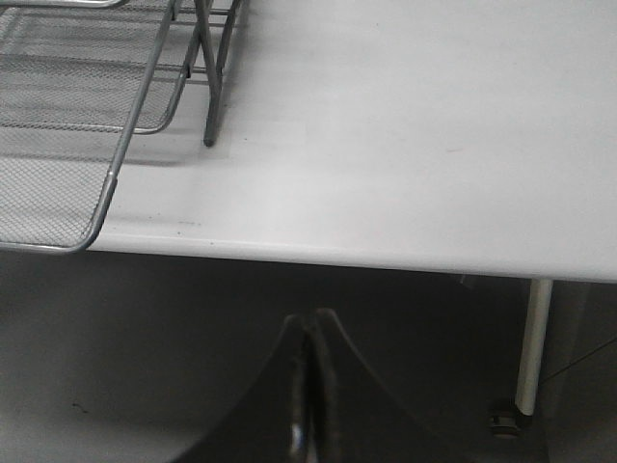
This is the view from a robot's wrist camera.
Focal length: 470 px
Operator: depth from camera for the table leg located at (532, 338)
Give it in centimeters.
Robot: 88.3 cm
Operator: From where the camera sits, does the rack located at (67, 117) lie nearer than the spot at pixel (334, 375)? True or false?
Robot: false
Operator: The spot at pixel (65, 108) — depth? Give it in centimeters.
Robot: 46.5 cm
Operator: How do the spot at pixel (104, 304) and the spot at pixel (190, 167) compare, which is closer to the camera?
Robot: the spot at pixel (190, 167)
Operator: Range to the spot at pixel (3, 315)? Give it in centimeters.
Robot: 104.3 cm
Operator: How far into the scene is the spot at pixel (129, 434), counting from the camera? Give it in centimeters.
Robot: 93.0 cm
Operator: camera to the spot at pixel (240, 384) distance pls
Give it in centimeters.
Robot: 97.2 cm
Operator: What's the as-the-crow-flies distance from the rack located at (67, 117) to the table leg located at (532, 338)? Give it in centimeters.
Robot: 83.4 cm
